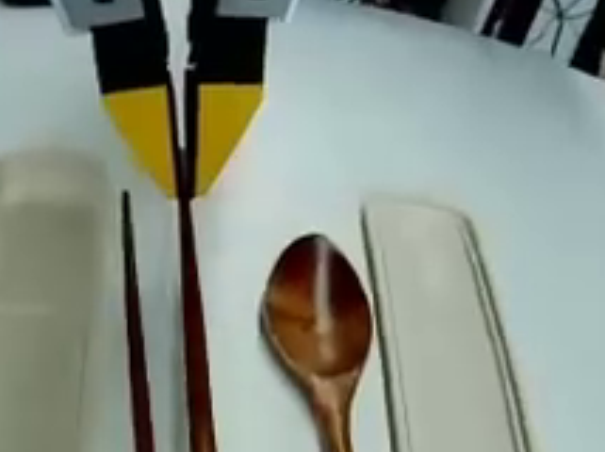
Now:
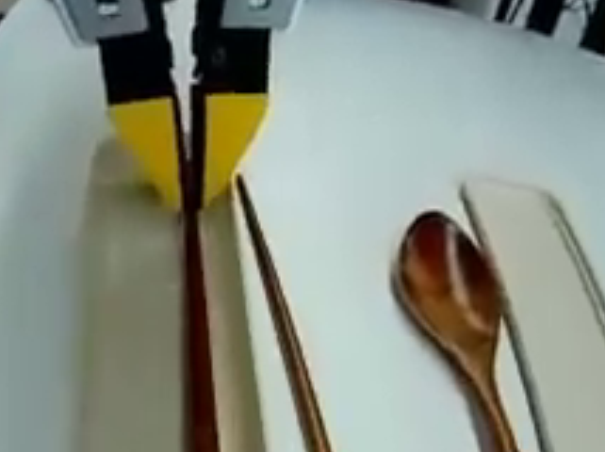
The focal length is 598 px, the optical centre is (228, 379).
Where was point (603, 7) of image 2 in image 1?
[599, 17]
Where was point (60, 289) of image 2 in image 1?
out of view
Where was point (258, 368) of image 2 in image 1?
[105, 392]
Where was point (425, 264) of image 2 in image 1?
[292, 290]
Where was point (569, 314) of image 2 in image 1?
[460, 345]
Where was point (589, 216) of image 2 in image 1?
[510, 238]
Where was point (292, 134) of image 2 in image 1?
hidden
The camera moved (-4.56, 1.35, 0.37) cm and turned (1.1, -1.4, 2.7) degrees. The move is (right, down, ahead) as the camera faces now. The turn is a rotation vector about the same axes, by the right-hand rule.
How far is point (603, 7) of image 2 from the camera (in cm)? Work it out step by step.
Match in image 1: (599, 17)
Lens distortion: too large to triangulate
Depth ≈ 147.4 cm
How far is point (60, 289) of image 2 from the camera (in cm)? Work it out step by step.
Match in image 1: out of view, so can't triangulate
Depth ≈ 20.4 cm
